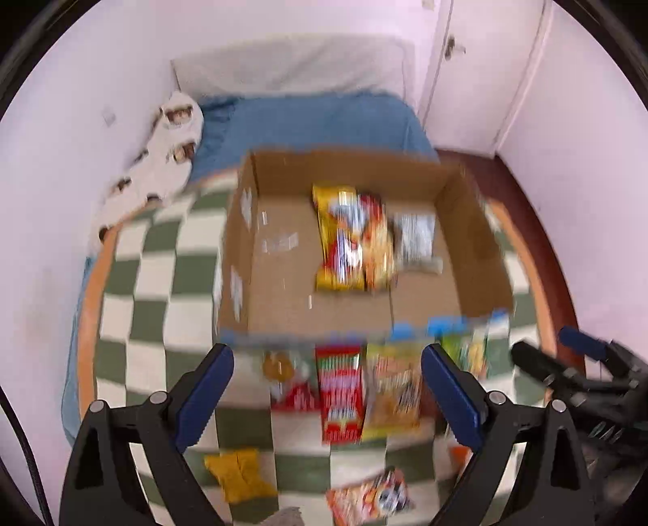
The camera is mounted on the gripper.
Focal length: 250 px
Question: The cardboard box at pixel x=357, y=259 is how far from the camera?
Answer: roughly 33.0 centimetres

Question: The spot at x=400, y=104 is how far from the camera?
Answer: roughly 121.2 centimetres

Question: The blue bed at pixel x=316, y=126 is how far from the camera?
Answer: roughly 108.9 centimetres

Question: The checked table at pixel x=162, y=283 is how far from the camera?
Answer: roughly 32.5 centimetres

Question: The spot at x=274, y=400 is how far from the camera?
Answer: roughly 29.0 centimetres

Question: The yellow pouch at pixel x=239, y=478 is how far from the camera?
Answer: roughly 22.8 centimetres

